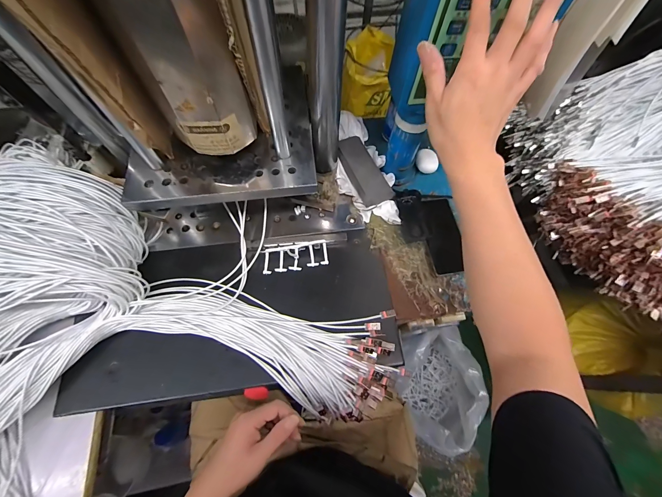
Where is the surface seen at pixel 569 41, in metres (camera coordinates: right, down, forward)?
(0.279, -0.242, 0.329)

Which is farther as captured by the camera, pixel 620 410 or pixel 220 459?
pixel 620 410

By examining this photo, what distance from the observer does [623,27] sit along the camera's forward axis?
0.300 m

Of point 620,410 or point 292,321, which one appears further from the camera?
point 620,410

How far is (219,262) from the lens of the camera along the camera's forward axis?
1.995 feet

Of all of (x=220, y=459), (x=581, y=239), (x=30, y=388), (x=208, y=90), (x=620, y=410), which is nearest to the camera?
(x=208, y=90)

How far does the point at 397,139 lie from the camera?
1.681 feet

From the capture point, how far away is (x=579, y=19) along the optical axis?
1.029ft

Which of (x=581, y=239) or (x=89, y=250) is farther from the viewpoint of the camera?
(x=581, y=239)

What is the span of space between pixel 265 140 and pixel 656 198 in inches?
27.41

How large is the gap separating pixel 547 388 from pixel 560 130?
2.067ft

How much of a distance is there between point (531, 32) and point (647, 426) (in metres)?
1.763

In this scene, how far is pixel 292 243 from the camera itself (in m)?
0.536

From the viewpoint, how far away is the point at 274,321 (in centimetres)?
47.2

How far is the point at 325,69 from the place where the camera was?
1.273ft

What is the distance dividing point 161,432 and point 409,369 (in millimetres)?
759

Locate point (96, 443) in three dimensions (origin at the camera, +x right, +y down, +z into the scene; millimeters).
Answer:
(-374, 312, 448)

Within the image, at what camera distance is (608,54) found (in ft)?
3.552

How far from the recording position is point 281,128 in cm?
39.2

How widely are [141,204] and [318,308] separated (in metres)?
0.324

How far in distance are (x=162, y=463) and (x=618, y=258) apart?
1.412 meters

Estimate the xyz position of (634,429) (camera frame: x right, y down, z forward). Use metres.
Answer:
(1.208, 0.722, 1.120)

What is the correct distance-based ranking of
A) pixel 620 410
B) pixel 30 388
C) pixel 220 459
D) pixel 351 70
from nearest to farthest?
pixel 220 459 → pixel 30 388 → pixel 620 410 → pixel 351 70
